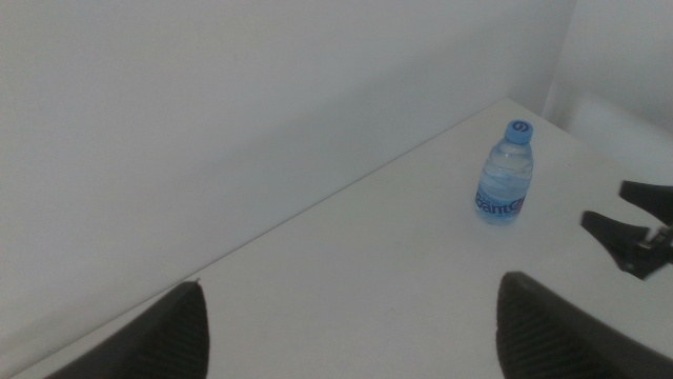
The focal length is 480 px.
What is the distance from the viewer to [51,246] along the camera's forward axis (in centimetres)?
51.7

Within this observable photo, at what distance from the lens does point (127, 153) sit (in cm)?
50.6

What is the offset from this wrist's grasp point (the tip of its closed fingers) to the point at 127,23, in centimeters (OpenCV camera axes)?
(-19.1, -18.0, 30.9)

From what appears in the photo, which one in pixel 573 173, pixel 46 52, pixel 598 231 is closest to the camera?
pixel 46 52

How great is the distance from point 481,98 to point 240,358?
0.598 m

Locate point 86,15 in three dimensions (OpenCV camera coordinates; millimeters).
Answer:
(-211, -147, 404)

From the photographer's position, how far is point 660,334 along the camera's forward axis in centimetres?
56.6

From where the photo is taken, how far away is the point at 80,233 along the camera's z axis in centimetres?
52.9

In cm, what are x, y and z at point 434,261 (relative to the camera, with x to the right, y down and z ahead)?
(14.1, 10.3, 68.8)

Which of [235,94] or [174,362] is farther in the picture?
[235,94]

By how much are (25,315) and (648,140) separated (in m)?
1.021

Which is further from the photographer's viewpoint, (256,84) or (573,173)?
(573,173)

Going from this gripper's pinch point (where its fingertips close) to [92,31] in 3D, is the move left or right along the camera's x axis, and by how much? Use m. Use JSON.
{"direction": "left", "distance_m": 0.216}

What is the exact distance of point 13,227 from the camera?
47.7 cm

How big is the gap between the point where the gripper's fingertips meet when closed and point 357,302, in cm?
55.5

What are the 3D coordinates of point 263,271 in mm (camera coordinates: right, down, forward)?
(-109, 121, 710)

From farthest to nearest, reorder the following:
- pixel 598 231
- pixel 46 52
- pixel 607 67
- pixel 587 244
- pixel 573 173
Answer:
pixel 607 67
pixel 573 173
pixel 587 244
pixel 598 231
pixel 46 52

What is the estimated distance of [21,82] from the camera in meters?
0.404

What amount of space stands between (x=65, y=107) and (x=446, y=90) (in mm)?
561

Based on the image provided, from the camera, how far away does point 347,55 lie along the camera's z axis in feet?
2.010

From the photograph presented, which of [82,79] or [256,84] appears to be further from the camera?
[256,84]

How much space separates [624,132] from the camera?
3.025 feet

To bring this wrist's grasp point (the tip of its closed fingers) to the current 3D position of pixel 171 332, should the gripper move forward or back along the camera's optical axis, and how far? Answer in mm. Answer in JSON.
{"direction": "back", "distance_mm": 23}

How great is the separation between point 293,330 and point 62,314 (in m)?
0.285

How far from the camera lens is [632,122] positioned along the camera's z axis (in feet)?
2.941

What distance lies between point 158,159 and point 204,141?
55 mm

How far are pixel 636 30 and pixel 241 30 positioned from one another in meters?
0.680
